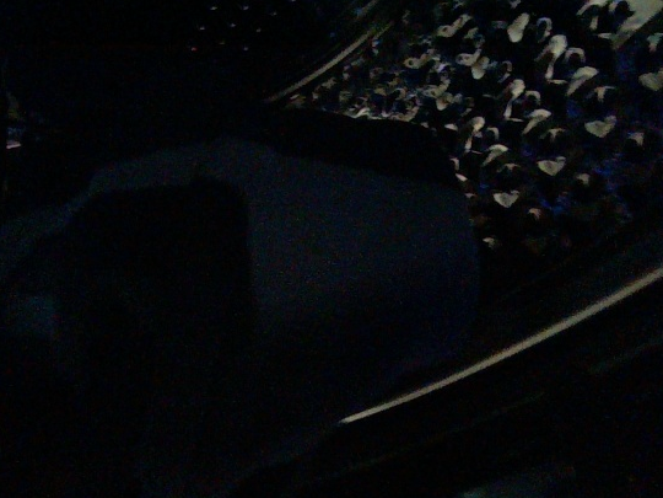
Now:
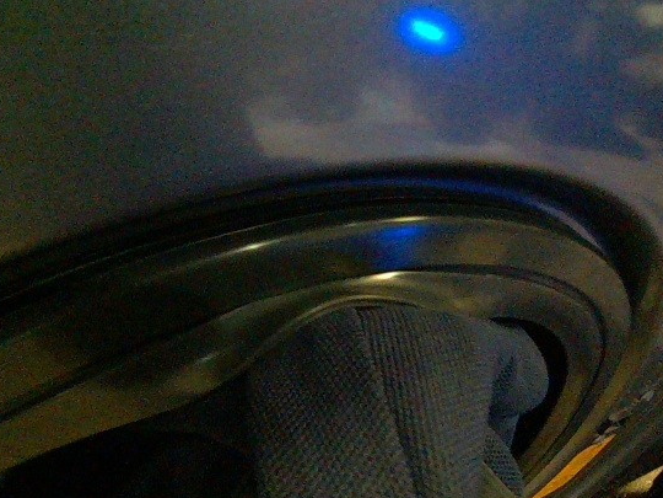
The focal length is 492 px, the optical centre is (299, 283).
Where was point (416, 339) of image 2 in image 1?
moved
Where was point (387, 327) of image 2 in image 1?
moved
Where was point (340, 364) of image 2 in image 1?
moved
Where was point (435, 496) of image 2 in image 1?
on the gripper
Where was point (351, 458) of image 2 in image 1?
moved
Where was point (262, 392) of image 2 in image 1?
moved
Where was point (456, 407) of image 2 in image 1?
moved
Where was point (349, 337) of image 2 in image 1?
moved
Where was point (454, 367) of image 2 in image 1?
moved
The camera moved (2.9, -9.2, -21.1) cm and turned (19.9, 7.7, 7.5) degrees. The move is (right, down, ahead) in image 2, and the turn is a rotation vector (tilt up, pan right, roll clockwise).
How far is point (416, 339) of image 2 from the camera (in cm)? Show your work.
Match in image 1: it moved, so can't triangulate
Depth by eye ≈ 6.3 cm
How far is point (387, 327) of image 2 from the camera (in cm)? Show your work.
Match in image 1: it moved, so can't triangulate
Depth by eye ≈ 6.4 cm
